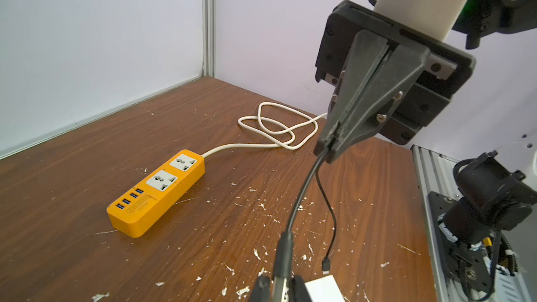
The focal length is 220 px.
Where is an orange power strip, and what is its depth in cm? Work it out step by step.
Location: (155, 193)
Endpoints: (145, 177), (171, 206)
Apparent size = √((171 - 145)² + (206 - 177)²) = 39 px
Actual size ≈ 5.7 cm
Distance = focal length · actual size / apparent size = 220 · 5.7 / 39 = 32.2 cm
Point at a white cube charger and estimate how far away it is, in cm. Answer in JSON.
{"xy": [330, 301], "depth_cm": 25.8}
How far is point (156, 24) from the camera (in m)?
0.548
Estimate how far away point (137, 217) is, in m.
0.288
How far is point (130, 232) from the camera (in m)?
0.290
